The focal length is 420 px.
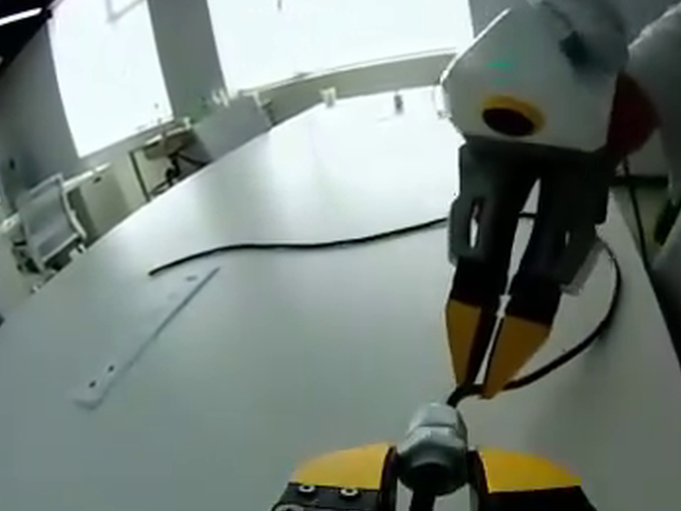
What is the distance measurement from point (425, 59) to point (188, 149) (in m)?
1.983

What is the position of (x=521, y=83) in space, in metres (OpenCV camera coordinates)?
(0.067, -0.068, 0.139)

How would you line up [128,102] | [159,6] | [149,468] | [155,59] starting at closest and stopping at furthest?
[149,468]
[159,6]
[155,59]
[128,102]

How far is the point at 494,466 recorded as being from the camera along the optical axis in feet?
0.292

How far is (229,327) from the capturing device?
47.2cm

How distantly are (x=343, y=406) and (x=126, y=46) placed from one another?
410.6 centimetres

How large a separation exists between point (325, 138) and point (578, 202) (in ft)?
3.866

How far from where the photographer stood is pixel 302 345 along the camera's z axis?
1.344 ft

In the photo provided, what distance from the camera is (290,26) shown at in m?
2.521

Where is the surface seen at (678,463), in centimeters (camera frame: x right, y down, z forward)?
(20.9, 13.9, 17.5)

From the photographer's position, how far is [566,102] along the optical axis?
138 mm

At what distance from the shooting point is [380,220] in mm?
618

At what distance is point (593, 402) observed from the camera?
0.246 meters

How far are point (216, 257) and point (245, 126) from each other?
4.282 feet

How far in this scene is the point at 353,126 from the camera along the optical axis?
1.347 meters

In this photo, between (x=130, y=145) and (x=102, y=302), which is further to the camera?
(x=130, y=145)

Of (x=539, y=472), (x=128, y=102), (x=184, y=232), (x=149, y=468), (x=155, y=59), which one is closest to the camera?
(x=539, y=472)

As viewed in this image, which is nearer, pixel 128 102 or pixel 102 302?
pixel 102 302

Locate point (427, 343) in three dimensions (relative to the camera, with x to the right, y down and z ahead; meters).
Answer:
(0.077, 0.080, 0.361)

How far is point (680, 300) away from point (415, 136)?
0.841m

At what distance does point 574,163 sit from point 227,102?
3147 mm

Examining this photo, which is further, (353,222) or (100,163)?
(100,163)

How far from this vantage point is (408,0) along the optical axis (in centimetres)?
212.0
